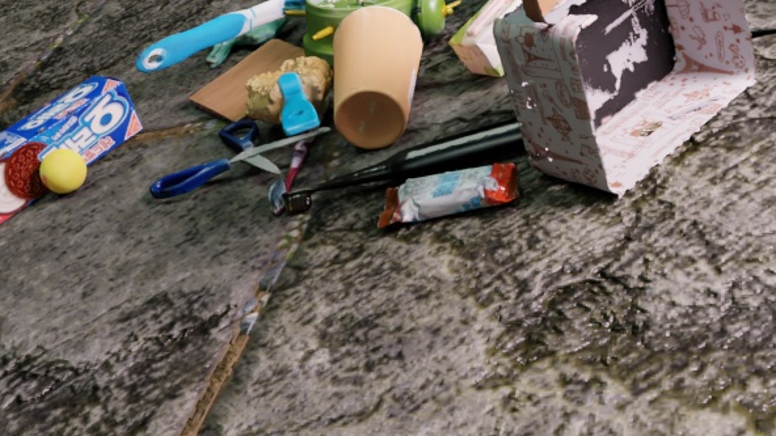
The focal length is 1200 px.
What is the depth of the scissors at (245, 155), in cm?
100.4
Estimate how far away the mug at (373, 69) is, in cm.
100.3
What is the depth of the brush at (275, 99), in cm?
95.4
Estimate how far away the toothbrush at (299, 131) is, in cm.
99.9
